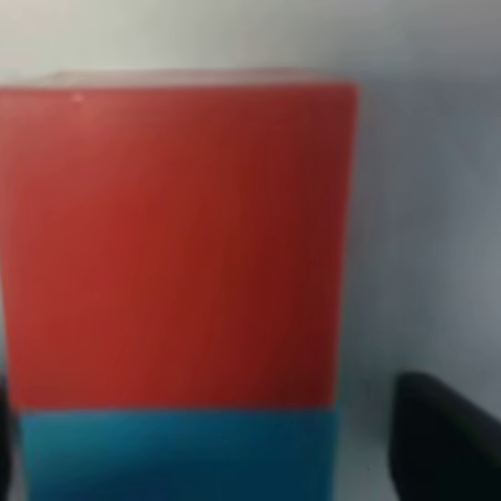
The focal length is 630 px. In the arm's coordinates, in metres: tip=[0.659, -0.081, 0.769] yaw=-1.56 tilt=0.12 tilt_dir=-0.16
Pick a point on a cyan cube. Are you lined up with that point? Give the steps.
Cyan cube: at (174, 454)
Spot straight below the gripper: (184, 409)
Error right in the picture ≈ -0.003 m
Error up in the picture ≈ 0.008 m, ignoring height (the point only appears below the landing spot because of the viewpoint)
Picture right, in the arm's axes = (cos(yaw), sin(yaw)) = (cos(-1.56), sin(-1.56)) = (0.011, -1.000)
Picture up, in the arm's axes = (-sin(yaw), cos(yaw)) = (1.000, 0.011)
Move = error right * picture right + error up * picture up = -0.003 * (0.011, -1.000) + 0.008 * (1.000, 0.011) = (0.008, 0.003) m
Goal = tip + move = (0.659, -0.081) + (0.008, 0.003) = (0.667, -0.078) m
Distance to move = sqrt(0.008^2 + 0.003^2) = 0.009 m
Lined up (within 0.02 m)? 0.009 < 0.02, so yes
